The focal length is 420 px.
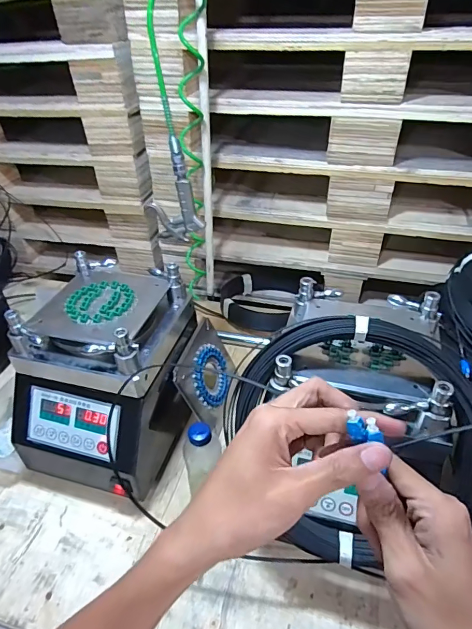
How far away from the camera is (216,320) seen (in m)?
1.080

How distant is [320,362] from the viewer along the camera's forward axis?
52.4cm

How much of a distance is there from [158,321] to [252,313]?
38.5cm

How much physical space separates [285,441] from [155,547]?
0.352 ft

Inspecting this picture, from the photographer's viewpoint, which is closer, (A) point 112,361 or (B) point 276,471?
(B) point 276,471

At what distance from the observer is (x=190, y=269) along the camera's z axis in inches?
45.94

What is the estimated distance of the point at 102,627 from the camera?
0.847 ft

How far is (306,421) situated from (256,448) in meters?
0.037

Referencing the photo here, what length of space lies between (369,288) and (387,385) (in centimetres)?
65.5

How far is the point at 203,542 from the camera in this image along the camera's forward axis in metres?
0.249

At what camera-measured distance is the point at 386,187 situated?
93.1cm

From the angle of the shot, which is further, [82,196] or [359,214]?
[82,196]

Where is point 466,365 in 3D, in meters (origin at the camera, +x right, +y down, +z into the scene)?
(0.407, 0.090, 0.738)

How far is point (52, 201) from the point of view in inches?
47.92

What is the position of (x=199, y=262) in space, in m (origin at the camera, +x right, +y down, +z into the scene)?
(-0.107, -0.151, 1.207)

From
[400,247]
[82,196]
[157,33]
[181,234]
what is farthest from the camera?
[400,247]

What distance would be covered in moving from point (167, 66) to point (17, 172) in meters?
0.697

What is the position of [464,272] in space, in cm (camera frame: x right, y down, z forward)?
(43.2, -8.0, 78.8)

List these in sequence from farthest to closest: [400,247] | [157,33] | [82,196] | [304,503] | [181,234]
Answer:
[400,247], [82,196], [157,33], [181,234], [304,503]

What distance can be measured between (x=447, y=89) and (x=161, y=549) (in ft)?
3.859

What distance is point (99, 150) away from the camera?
1101mm

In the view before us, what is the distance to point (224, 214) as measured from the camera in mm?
1070

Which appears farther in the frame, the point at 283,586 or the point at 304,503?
the point at 283,586
